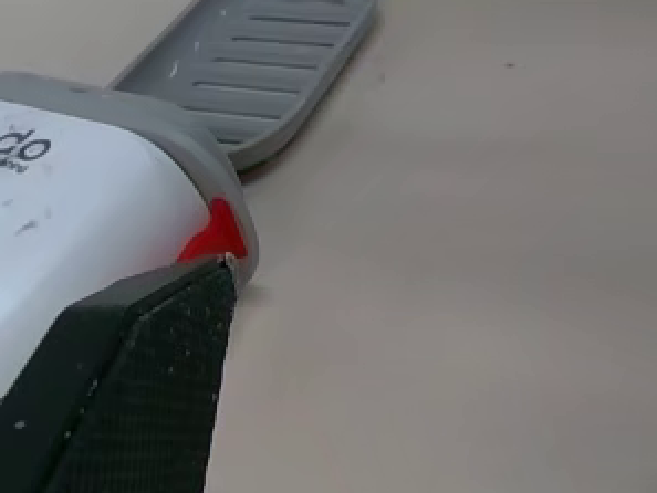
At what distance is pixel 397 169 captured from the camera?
189mm

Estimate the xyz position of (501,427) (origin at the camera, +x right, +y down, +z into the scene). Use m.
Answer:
(0.026, 0.028, 0.131)

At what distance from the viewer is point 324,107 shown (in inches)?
8.46

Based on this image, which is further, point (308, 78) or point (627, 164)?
point (308, 78)

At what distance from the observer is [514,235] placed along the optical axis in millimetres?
165

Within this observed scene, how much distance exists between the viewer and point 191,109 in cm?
21.9

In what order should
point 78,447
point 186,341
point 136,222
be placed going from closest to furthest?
point 78,447 < point 186,341 < point 136,222

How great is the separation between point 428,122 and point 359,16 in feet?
0.150

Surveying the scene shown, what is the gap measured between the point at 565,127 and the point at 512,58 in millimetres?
35

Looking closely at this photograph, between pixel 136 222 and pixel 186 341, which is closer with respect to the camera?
pixel 186 341

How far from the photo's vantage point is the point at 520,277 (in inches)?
6.12

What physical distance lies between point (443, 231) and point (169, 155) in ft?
0.175

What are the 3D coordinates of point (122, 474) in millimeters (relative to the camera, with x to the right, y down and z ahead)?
(-16, 18, 74)

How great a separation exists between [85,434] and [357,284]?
0.325 feet

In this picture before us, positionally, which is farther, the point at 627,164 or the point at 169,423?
the point at 627,164

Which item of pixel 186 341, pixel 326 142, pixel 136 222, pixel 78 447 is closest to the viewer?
pixel 78 447

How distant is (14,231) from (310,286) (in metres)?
0.052

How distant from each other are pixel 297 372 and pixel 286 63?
10.5 centimetres

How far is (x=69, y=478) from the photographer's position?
6.6cm

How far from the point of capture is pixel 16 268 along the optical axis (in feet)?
0.457

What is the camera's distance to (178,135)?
0.157 meters

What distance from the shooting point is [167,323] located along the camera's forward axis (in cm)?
8.5

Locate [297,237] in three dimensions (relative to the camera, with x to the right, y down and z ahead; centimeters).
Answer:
(-0.6, -0.2, 17.9)
